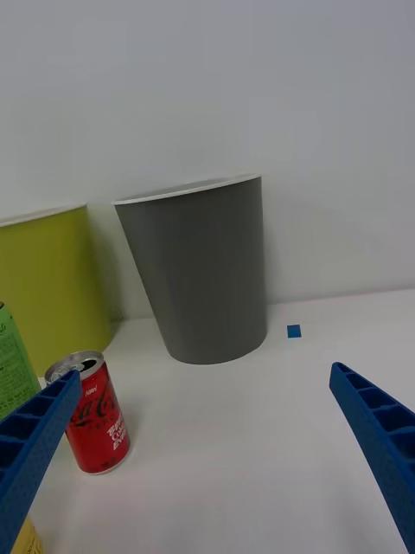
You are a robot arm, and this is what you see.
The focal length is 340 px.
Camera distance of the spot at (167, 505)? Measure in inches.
Somewhere near 10.7 in.
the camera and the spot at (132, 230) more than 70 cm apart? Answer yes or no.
No.
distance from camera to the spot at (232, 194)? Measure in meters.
I'd estimate 0.380 m.
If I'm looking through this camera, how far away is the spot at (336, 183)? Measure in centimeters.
It's about 52.8 cm away.
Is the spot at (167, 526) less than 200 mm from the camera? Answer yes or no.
No.
